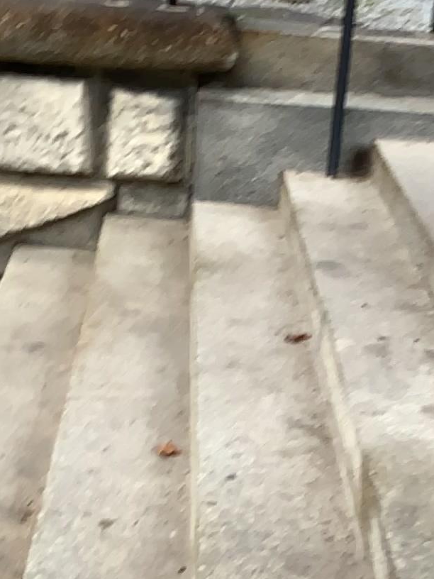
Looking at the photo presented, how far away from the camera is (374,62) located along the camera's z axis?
4278 millimetres

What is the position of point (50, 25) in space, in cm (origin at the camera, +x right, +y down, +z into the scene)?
(-59, -94, 410)

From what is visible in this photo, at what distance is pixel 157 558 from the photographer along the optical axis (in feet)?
7.65

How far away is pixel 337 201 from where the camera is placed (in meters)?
3.70

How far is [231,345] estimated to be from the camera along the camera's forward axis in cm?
300

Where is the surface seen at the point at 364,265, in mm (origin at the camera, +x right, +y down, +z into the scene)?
(421, -69, 3190)

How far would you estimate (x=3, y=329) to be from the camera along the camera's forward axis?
3755 millimetres

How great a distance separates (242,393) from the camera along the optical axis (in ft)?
9.01

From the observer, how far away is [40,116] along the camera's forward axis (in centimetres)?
426

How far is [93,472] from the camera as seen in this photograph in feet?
8.62

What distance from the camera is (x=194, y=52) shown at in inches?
160

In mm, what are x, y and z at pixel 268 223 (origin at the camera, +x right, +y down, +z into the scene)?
(181, -232, 3917)
